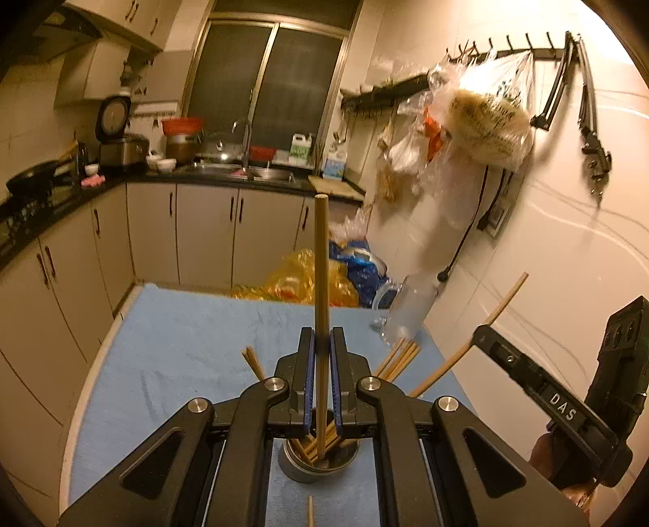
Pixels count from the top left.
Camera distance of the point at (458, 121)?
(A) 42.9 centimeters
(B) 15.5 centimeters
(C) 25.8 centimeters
(A)
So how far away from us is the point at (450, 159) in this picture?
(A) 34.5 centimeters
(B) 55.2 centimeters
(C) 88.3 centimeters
(B)
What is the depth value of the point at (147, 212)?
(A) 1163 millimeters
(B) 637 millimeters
(A)
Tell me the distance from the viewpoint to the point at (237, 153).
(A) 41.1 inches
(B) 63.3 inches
(B)
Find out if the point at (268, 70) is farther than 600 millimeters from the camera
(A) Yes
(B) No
(A)
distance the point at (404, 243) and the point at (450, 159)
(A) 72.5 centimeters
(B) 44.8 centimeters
(B)
